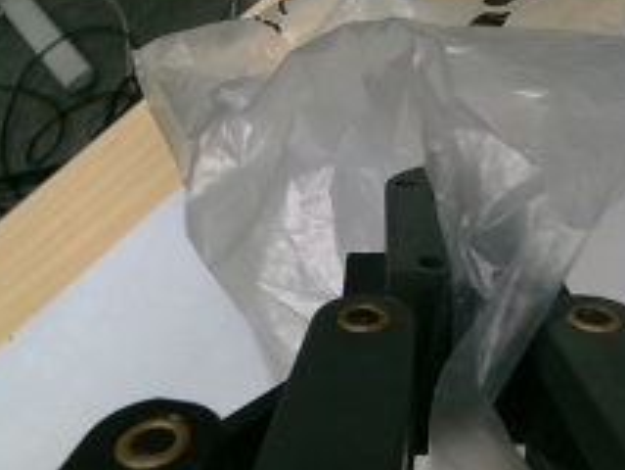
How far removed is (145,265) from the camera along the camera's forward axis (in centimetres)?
40.4

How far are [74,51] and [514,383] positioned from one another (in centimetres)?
145.5

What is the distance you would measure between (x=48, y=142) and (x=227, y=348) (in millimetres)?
1095

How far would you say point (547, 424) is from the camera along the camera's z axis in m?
0.07

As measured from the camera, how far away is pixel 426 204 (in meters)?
0.10

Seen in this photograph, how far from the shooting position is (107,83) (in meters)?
1.35

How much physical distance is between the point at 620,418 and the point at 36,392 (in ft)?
1.27

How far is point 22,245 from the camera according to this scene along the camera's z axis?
0.46 metres

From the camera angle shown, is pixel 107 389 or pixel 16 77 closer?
pixel 107 389

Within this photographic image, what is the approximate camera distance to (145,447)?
64 mm

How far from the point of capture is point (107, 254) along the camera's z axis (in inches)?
16.35

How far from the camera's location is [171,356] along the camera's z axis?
0.38 metres

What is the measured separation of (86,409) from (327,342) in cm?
33.9

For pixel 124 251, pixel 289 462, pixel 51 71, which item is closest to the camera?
pixel 289 462

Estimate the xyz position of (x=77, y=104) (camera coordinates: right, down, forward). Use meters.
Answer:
(-0.466, -0.264, 1.344)

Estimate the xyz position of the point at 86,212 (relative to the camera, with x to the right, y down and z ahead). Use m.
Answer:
(-0.152, -0.015, 0.458)

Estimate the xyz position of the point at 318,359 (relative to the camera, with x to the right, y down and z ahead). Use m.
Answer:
(0.001, 0.013, 0.070)

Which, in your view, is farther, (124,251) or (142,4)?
(142,4)

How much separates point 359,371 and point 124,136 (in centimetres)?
44.4

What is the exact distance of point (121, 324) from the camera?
392mm

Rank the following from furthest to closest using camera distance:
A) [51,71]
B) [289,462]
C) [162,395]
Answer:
[51,71] > [162,395] > [289,462]

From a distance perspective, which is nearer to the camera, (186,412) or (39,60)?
(186,412)
